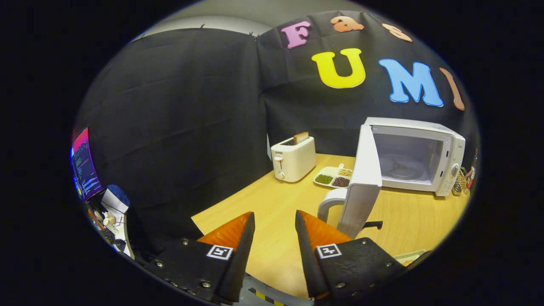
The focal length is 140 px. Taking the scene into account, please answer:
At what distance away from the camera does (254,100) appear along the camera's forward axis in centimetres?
88.8

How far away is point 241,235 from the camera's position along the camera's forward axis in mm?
93

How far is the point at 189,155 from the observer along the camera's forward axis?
24.80 inches

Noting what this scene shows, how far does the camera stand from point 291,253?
0.816ft

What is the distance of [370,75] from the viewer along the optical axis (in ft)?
1.537

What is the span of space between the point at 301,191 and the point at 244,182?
0.527 metres

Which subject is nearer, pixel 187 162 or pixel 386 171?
pixel 386 171

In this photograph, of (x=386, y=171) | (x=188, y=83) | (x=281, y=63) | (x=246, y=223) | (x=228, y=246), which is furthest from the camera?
(x=281, y=63)

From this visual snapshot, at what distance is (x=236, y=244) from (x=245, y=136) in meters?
0.861

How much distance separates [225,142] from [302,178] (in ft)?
1.644

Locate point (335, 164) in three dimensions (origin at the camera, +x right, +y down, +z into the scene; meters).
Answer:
(0.313, 0.035, 0.692)

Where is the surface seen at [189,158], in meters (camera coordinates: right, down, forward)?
(-0.453, -0.001, 0.633)

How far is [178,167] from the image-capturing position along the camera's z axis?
1.939 ft

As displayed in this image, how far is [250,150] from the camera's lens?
933mm

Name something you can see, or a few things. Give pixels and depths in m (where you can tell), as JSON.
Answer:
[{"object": "table", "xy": [272, 203], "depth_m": 0.465}, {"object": "microwave", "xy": [418, 154]}, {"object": "toaster", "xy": [293, 160], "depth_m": 0.534}]

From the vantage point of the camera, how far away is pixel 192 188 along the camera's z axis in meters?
0.658

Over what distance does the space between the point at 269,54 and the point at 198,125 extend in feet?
2.639

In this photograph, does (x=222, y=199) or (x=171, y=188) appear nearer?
(x=171, y=188)
